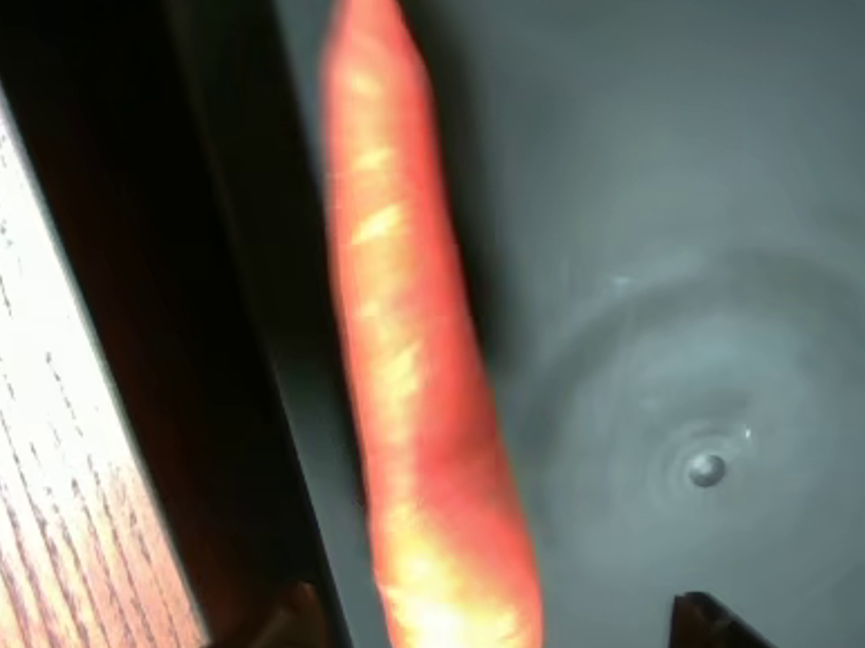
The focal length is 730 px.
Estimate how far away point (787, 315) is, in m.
0.145
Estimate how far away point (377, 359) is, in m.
0.115
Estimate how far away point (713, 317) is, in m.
0.144
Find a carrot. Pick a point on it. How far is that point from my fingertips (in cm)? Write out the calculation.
Where the fingertips would meet: at (489, 621), depth ≈ 9.5 cm
Carrot: at (458, 577), depth ≈ 11.4 cm
Forward = object depth - fingertip depth = 11.4 - 9.5 = 1.9 cm
Right of the fingertips ≈ -0.5 cm
Down from the fingertips ≈ 0.0 cm
Straight-line distance = √(forward² + right² + down²) = √(1.9² + (-0.5)² + 0.0²) = 2.0 cm
